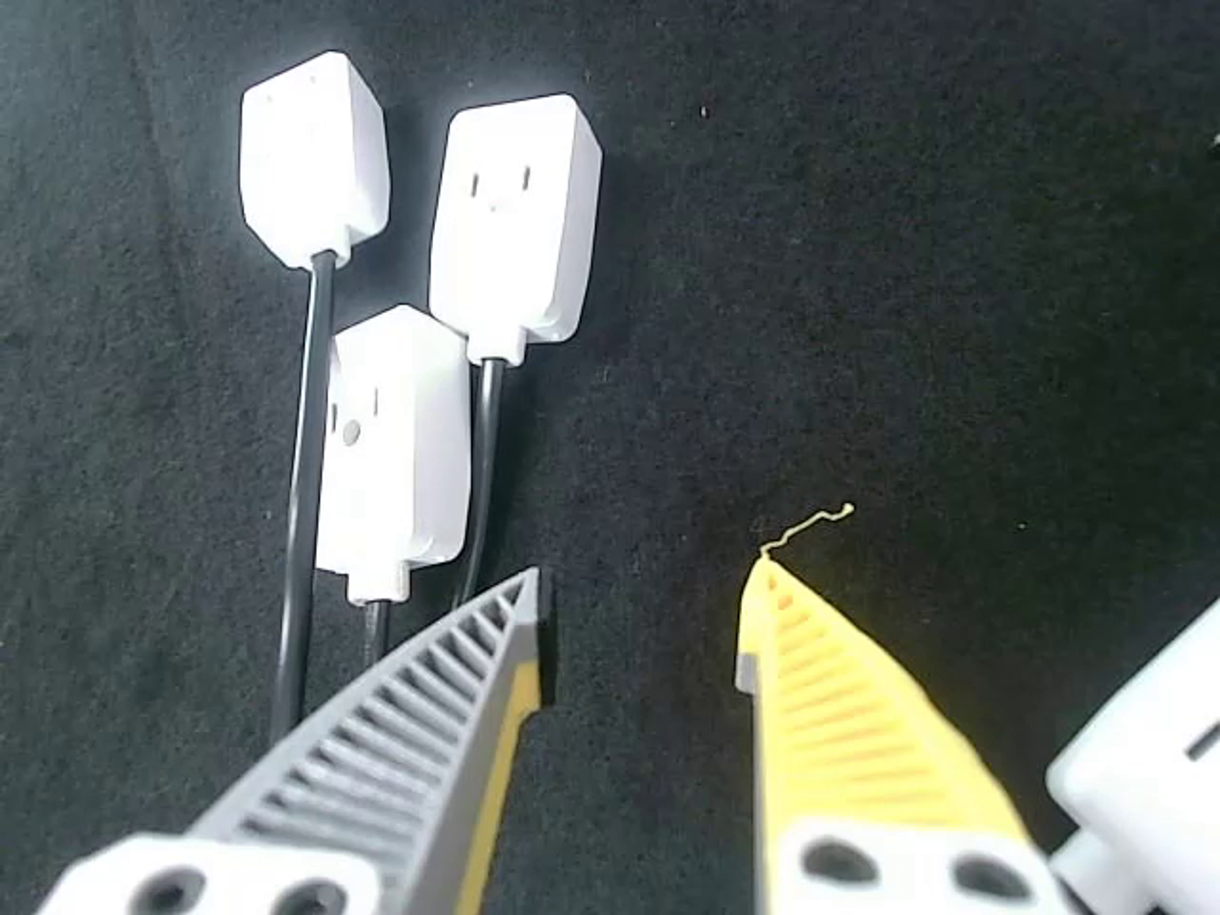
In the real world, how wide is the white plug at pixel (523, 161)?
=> 3.2 centimeters.
